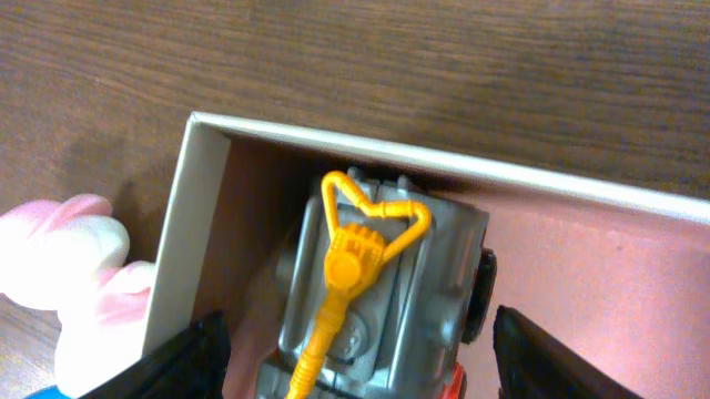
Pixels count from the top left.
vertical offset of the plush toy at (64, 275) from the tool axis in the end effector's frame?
Down by 3.0 centimeters
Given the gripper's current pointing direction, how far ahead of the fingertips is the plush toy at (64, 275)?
Around 6.2 centimeters
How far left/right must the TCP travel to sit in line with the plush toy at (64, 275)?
Left by 13.3 centimeters
